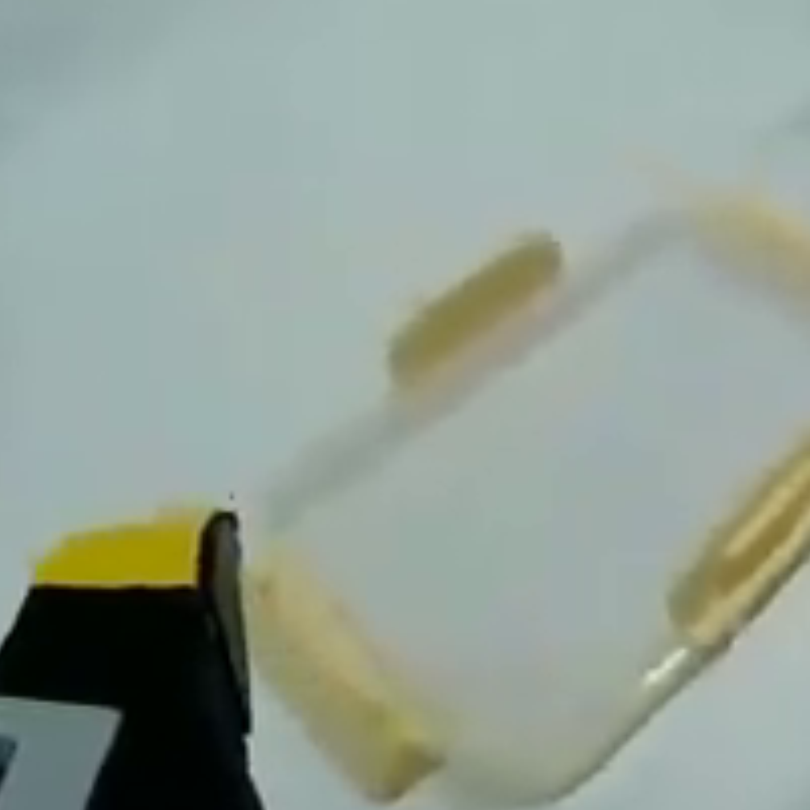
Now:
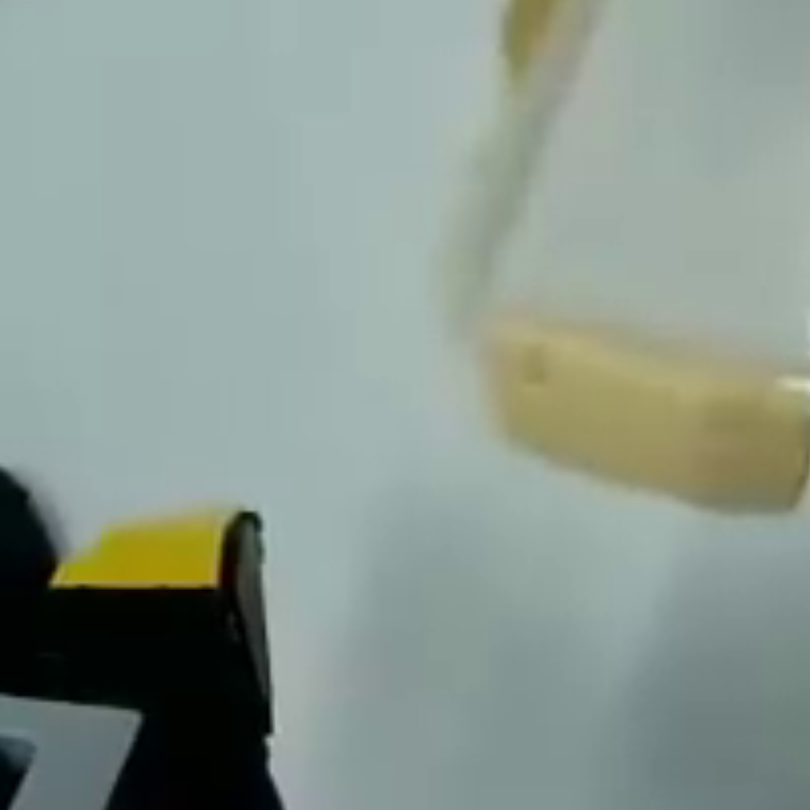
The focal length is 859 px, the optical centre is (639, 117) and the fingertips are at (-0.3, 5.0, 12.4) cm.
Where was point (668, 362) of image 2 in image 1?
[353, 648]
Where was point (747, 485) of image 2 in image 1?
[357, 765]
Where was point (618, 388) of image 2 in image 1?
[310, 644]
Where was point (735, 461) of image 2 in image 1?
[354, 742]
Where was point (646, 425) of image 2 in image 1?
[315, 679]
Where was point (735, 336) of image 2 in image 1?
[419, 666]
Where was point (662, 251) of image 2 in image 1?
[416, 575]
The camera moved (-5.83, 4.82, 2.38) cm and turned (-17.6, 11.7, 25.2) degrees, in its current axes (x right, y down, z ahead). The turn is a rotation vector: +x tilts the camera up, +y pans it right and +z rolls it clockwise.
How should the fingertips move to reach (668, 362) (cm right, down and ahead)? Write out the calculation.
Same point in image 1: (353, 648)
Lens distortion: large, but it mostly cancels out here
Without the rotation = (353, 648) rotated by (17.6, -11.7, -25.2) degrees = (392, 456)
Disparity in x = 392 - 668 = -276 px
Pixels from centre = 392 - 639 = -247 px
Depth = (focal length × move right - pixels from centre × move ahead) / disparity = (859 × (-5.83) - (-247) × 2.38) / (-276) = (-5007.97 - (-587.86)) / (-276) = -4420.11 / (-276) = 16.0 cm
Right of the camera = (x - centre x) × depth / focal length = (668 - 639) × 16.0 / 859 = 0.5 cm
Down from the camera = (y - centre y) × depth / focal length = (362 - 117) × 16.0 / 859 = 4.6 cm
Offset = (right, down, depth) - fingertips = (0.5, 4.6, 16.0) - (-0.3, 5.0, 12.4) = (0.8, -0.4, 3.6) cm
Between the fingers? no
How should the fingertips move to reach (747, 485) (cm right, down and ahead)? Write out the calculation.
Same point in image 1: (357, 765)
Lens distortion: large, but it mostly cancels out here
Without the rotation = (357, 765) rotated by (17.6, -11.7, -25.2) degrees = (445, 529)
Disparity in x = 445 - 747 = -302 px
Pixels from centre = 445 - 639 = -194 px
Depth = (focal length × move right - pixels from centre × move ahead) / disparity = (859 × (-5.83) - (-194) × 2.38) / (-302) = (-5007.97 - (-461.72)) / (-302) = -4546.25 / (-302) = 15.1 cm
Right of the camera ≈ 2.0 cm
Down from the camera ≈ 7.0 cm
Offset = (right, down, depth) - fingertips = (2.0, 7.0, 15.1) - (-0.3, 5.0, 12.4) = (2.3, 2.0, 2.7) cm
Between the fingers? no
